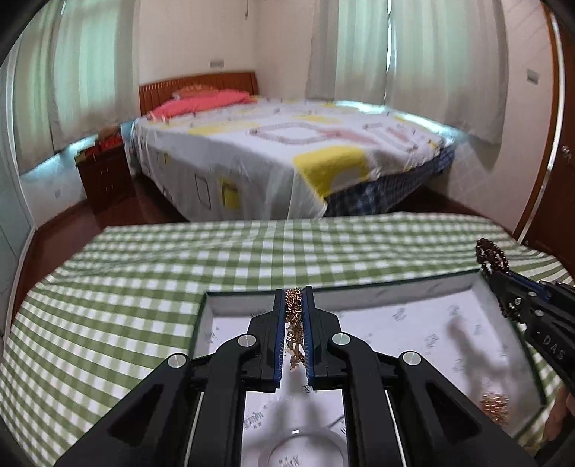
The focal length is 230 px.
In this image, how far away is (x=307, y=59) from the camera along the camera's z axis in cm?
168.4

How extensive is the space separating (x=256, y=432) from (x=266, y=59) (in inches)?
111.35

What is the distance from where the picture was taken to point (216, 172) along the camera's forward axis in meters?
0.578

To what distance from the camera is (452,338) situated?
0.178 m

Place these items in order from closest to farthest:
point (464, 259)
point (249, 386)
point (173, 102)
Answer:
point (249, 386)
point (464, 259)
point (173, 102)

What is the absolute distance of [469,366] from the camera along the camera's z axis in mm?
147

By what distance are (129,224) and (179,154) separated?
0.885 meters

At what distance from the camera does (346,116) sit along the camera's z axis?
103.4cm

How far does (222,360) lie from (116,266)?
0.326m

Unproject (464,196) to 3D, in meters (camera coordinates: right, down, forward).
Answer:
(1.263, -0.279, 1.264)

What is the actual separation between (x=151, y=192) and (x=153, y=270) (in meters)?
1.712

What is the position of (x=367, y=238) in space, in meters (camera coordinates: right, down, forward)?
(0.125, 0.008, 0.344)

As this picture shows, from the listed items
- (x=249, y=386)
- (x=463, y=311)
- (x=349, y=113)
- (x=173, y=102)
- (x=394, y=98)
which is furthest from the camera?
(x=173, y=102)

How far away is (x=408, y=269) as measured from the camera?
25.2 centimetres

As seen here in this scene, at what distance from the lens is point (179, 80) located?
169.4 cm

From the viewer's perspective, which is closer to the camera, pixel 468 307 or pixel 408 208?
pixel 468 307

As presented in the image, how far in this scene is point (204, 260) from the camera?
0.286m

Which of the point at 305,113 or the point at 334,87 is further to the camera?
the point at 334,87

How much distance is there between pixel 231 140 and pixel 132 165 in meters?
1.878

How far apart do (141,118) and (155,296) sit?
81.03 inches

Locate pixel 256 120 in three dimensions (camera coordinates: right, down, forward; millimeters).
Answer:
(-123, -446, 816)

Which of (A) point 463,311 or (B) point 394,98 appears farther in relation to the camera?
(B) point 394,98

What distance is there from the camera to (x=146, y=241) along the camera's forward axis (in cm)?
35.9
